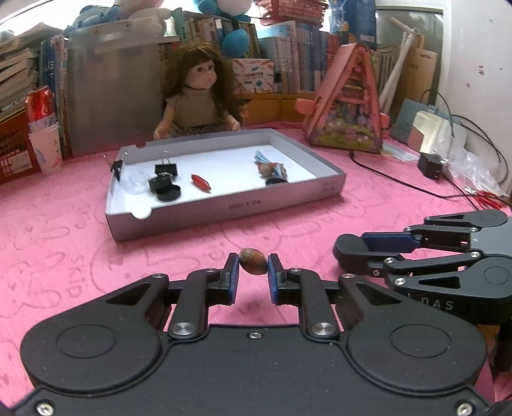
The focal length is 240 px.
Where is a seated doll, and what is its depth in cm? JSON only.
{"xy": [198, 96], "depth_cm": 45.6}
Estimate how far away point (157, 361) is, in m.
0.045
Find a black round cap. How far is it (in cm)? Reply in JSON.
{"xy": [168, 193], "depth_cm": 30.2}
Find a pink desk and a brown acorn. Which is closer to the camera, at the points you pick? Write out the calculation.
Pink desk: pixel (64, 256), depth ≈ 19.2 cm
Brown acorn: pixel (253, 261), depth ≈ 15.0 cm
Depths: 15.0 < 19.2
Answer: brown acorn
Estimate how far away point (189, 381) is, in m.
0.040
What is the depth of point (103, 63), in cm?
39.1
